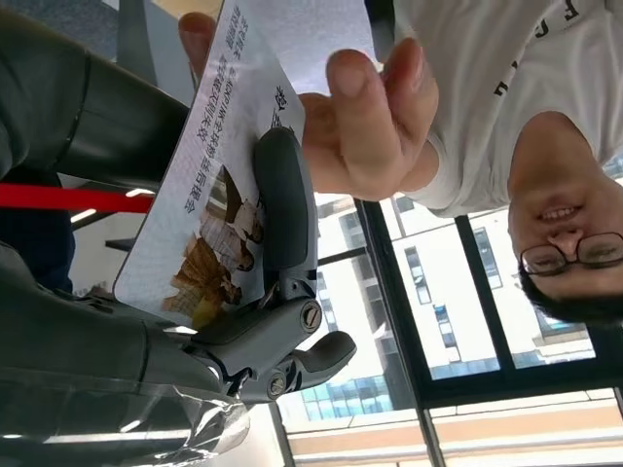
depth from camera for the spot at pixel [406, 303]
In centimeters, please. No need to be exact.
327
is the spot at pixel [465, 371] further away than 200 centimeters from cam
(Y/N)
Y
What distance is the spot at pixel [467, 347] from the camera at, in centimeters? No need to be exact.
316
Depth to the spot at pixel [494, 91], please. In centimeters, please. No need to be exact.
71
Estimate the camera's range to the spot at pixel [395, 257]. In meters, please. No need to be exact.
3.35
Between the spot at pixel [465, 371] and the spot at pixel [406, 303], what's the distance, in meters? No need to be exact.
0.64
